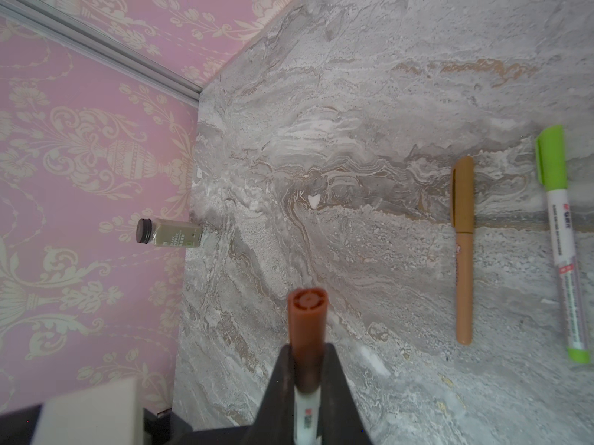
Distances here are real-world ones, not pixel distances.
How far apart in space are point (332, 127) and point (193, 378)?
19.01 inches

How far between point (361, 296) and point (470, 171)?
5.80 inches

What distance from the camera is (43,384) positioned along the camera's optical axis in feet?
1.508

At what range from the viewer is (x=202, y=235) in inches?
20.67

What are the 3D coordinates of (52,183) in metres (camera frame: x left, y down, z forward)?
(0.453, -0.069, 0.485)

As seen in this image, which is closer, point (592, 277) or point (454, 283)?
point (592, 277)

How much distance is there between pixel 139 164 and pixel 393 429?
25.53 inches

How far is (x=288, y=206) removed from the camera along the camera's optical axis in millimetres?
354

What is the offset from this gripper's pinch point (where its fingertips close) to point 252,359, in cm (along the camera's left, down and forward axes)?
(6.7, 13.8, 27.5)

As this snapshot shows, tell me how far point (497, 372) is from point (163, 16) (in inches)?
27.11

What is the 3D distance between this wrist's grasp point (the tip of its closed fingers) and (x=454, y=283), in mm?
165

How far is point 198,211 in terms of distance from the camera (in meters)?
0.557

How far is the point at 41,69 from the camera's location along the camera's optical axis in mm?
483

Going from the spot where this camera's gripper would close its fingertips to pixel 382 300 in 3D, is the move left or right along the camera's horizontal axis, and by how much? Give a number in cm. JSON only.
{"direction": "right", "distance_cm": 8.1}

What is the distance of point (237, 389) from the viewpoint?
38.7cm

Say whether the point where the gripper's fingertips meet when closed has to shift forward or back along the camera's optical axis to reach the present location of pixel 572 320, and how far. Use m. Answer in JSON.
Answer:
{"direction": "forward", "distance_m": 0.051}

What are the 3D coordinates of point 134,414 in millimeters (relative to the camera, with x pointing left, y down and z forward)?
(42, 46, 67)

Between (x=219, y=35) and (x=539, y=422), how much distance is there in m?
0.678

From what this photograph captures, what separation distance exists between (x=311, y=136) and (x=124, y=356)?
0.568 meters

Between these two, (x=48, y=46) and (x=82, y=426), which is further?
(x=48, y=46)

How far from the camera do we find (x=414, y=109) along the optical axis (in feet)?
0.788

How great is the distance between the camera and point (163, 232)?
0.475 m

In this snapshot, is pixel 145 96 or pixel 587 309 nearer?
pixel 587 309

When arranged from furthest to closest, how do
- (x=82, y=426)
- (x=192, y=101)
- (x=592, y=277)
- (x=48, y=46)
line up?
1. (x=192, y=101)
2. (x=48, y=46)
3. (x=592, y=277)
4. (x=82, y=426)

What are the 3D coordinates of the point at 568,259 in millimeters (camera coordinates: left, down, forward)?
(-171, 22, 149)

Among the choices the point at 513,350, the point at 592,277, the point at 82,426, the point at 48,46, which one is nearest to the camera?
the point at 82,426

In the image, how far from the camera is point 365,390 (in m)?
0.245
